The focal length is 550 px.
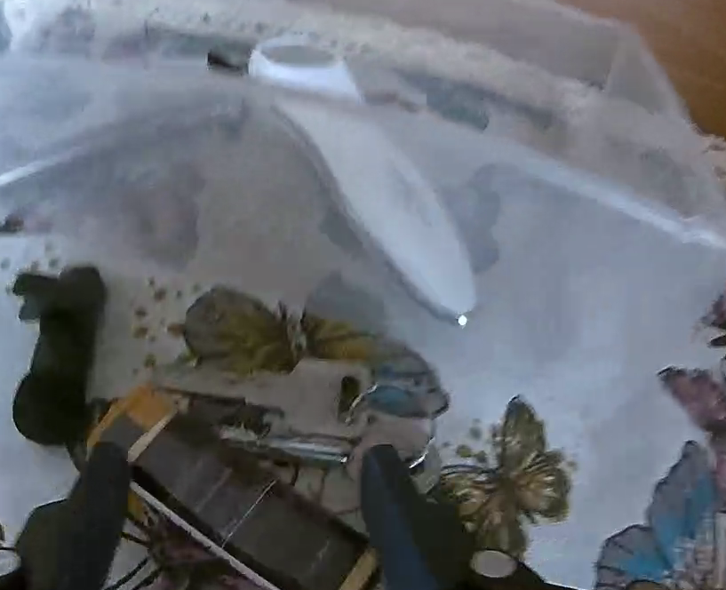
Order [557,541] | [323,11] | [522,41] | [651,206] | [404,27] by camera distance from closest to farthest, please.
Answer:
[651,206] < [557,541] < [522,41] < [404,27] < [323,11]

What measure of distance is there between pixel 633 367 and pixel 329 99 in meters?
0.105

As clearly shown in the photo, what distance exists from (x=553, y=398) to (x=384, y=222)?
7.4cm

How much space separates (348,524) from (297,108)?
0.095 m

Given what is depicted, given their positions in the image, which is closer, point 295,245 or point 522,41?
point 295,245

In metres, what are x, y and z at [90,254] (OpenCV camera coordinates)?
(-0.090, -0.014, 0.166)

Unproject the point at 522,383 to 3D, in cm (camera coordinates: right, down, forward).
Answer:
(4.8, 2.5, 15.7)

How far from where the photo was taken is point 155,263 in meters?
0.165

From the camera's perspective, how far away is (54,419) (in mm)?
119

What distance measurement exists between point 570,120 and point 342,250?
0.206m

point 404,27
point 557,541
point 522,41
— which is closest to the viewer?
point 557,541

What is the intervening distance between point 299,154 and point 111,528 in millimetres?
88

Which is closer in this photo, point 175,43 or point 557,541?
point 557,541

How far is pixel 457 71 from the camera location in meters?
0.294

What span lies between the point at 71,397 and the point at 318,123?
0.090 meters

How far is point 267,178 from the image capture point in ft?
0.429

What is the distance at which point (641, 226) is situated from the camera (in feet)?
0.346

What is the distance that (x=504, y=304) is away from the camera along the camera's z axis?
14.0cm

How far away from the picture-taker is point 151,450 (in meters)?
0.118

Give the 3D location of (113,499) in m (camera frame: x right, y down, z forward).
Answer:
(-0.044, 0.038, 0.088)

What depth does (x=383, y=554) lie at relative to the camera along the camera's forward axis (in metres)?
0.095

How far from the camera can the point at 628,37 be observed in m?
0.199
